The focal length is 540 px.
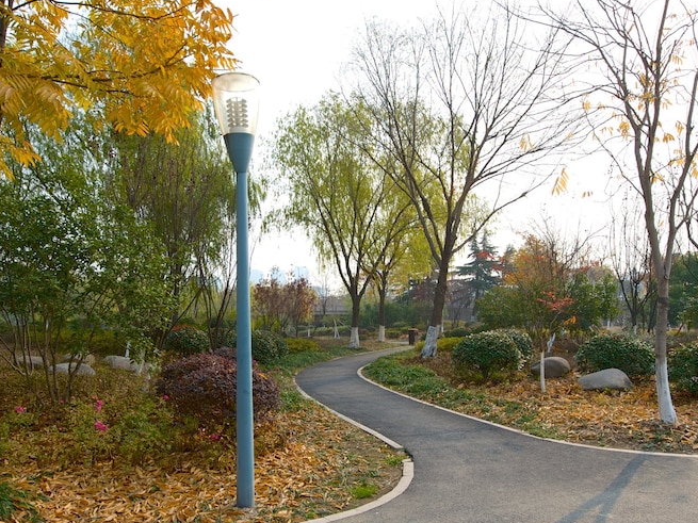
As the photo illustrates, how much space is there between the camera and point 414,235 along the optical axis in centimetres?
2383

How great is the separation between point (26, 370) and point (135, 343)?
1.43 m

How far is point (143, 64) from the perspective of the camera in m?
4.53

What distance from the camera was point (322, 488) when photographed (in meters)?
4.99

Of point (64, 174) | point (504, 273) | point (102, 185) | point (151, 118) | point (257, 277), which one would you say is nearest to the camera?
point (151, 118)

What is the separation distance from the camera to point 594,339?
11.0 m

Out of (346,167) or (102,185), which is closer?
(102,185)

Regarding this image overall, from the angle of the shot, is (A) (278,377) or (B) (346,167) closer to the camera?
(A) (278,377)

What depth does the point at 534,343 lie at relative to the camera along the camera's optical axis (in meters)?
13.6

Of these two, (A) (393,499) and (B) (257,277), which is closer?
(A) (393,499)

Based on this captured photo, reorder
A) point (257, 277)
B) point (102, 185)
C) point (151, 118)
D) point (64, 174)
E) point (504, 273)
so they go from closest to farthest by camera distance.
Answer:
point (151, 118), point (64, 174), point (102, 185), point (504, 273), point (257, 277)

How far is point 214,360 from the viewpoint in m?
6.50

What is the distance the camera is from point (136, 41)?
4633mm

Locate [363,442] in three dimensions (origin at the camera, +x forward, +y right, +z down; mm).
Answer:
(6793, 186, 2263)

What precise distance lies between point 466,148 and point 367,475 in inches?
480

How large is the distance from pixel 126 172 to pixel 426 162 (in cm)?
928

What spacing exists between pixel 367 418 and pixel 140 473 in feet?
12.6

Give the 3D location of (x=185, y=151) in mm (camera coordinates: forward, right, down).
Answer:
(12156, -3658, -2464)

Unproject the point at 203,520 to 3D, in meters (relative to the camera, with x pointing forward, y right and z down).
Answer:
(4.16, -1.12, 1.98)

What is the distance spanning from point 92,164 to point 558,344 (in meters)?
13.5

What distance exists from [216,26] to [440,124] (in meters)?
12.0

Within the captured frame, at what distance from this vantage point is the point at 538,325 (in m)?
11.9

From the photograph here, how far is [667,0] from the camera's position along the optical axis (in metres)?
7.11
